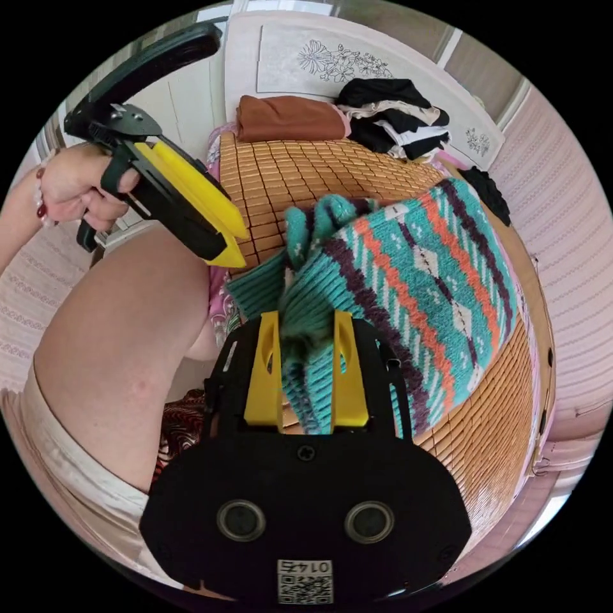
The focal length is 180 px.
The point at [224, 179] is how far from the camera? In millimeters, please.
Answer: 246 millimeters
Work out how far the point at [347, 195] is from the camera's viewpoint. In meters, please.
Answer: 0.275 meters
